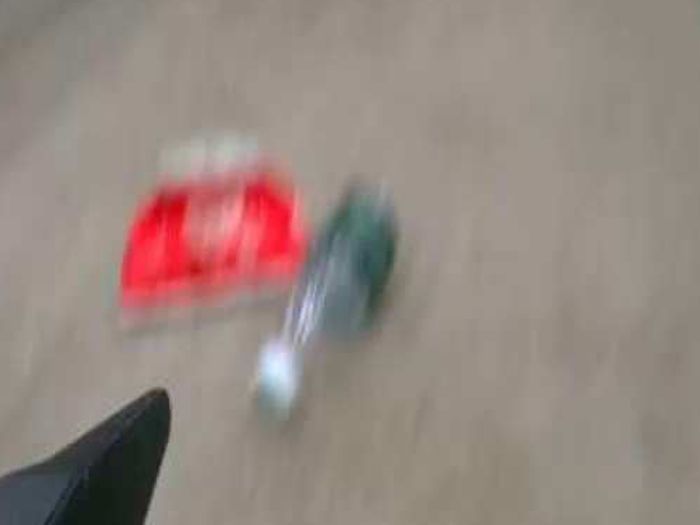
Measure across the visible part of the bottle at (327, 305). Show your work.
Physical span ≈ 5.8 cm
Edge pixels: (295, 289), (366, 324)
Span in pixels = √((366 - 295)² + (324 - 289)²) = 79 px
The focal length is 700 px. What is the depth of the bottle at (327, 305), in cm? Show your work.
Distance = focal length × physical span / span in pixels = 700 × 5.8 / 79 = 51.4 cm
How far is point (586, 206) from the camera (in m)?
0.637
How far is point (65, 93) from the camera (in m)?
0.873
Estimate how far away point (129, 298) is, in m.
0.574
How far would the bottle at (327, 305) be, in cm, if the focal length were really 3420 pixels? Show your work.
Distance = focal length × physical span / span in pixels = 3420 × 5.8 / 79 = 251.1 cm
